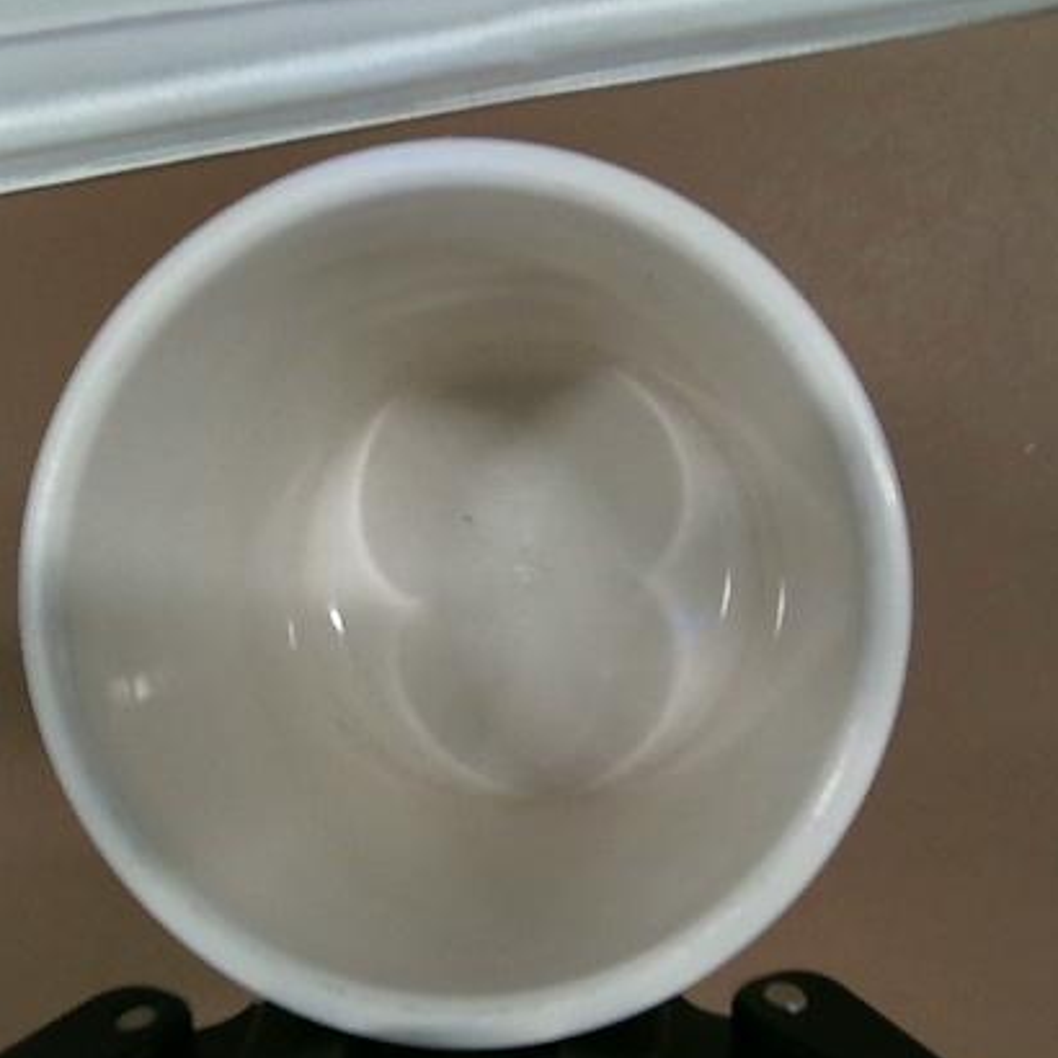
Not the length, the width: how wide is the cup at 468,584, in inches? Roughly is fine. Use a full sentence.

The cup at 468,584 is roughly 4in across.

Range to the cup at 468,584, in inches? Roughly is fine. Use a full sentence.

Looking through the camera, the cup at 468,584 is about 8in away.

